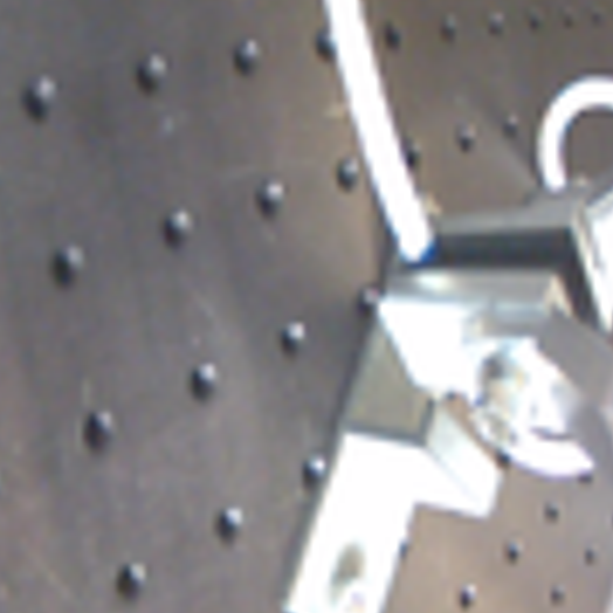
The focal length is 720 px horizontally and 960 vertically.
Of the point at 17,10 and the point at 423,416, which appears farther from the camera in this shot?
the point at 423,416

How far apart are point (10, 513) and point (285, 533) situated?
0.211 ft

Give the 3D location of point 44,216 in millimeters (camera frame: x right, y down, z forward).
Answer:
(-48, -12, 127)

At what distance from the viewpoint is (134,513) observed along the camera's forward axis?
138 mm

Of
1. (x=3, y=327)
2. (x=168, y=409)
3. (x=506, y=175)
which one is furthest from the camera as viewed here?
(x=506, y=175)

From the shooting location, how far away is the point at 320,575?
0.540 feet

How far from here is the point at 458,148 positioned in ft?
0.67

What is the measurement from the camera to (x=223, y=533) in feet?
0.50

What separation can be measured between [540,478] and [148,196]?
0.15 meters

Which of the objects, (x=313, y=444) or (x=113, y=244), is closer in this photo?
(x=113, y=244)

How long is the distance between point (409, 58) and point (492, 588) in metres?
0.12

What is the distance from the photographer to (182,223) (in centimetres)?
14.6

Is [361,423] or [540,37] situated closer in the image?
[361,423]

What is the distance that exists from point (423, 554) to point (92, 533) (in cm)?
9.6

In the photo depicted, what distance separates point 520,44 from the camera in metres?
0.23

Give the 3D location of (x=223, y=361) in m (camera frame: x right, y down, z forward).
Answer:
(-0.017, 0.009, 0.152)

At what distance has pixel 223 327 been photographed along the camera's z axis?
152 mm

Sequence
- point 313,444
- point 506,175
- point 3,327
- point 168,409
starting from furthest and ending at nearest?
point 506,175
point 313,444
point 168,409
point 3,327

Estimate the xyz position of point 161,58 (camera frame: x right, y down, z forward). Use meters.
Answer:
(-0.029, -0.038, 0.143)

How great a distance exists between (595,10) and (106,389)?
222mm

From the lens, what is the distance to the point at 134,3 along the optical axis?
13.9 centimetres

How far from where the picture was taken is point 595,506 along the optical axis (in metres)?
0.26
